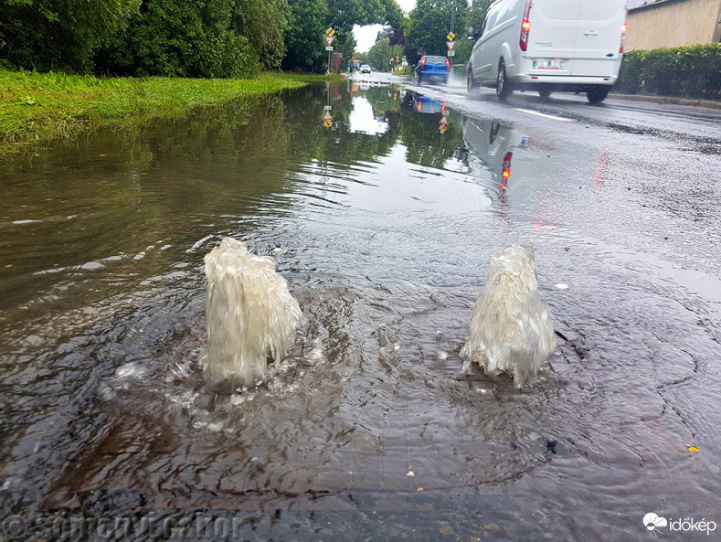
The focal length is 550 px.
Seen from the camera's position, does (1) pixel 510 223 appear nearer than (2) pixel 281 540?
No

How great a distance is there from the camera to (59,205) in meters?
4.19

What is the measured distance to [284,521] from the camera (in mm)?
1542

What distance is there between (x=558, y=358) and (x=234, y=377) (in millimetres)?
1401

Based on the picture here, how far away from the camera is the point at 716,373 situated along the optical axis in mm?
2359

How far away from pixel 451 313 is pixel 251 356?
1.09 m

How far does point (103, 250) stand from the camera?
3.38 m

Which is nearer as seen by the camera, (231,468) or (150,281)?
(231,468)

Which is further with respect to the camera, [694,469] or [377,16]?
[377,16]

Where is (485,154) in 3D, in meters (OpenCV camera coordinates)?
(1.73, -1.61, 7.55)

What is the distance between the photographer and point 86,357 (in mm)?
2250

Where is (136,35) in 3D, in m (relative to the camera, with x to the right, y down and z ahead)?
(-7.27, -7.66, 17.74)

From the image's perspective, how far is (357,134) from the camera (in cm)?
938

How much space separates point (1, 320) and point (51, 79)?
9.97 meters

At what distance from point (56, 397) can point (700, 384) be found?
2542 mm

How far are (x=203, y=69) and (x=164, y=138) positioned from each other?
44.5 feet

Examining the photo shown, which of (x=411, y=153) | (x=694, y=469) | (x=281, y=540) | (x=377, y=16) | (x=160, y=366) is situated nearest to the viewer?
(x=281, y=540)

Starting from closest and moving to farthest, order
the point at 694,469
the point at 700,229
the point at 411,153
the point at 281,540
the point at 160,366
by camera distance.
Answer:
the point at 281,540
the point at 694,469
the point at 160,366
the point at 700,229
the point at 411,153

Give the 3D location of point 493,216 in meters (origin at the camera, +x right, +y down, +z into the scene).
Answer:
(1.11, -0.46, 4.56)

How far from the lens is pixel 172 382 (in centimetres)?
213

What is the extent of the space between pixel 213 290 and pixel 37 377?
0.73 metres

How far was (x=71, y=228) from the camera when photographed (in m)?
3.73

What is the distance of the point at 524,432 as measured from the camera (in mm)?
1944
